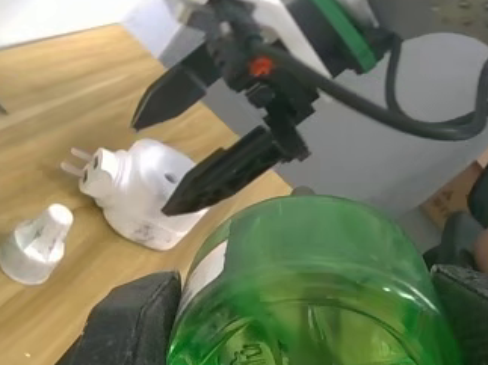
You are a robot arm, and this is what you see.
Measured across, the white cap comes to 25 mm.
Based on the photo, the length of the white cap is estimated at 42 mm.
